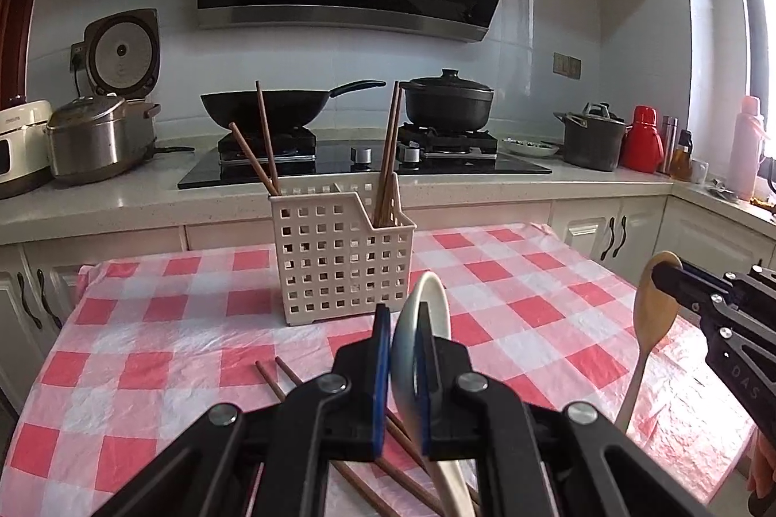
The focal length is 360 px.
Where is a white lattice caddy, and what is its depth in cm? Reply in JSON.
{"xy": [341, 266], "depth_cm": 35.8}
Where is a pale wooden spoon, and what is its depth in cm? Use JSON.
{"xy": [654, 307], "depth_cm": 17.8}
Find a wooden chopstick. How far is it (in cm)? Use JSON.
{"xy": [373, 499], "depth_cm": 18.6}
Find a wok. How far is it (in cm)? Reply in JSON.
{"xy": [290, 108], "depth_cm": 67.1}
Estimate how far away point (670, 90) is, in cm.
105.4
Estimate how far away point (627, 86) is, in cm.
125.9
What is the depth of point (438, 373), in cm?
7.9
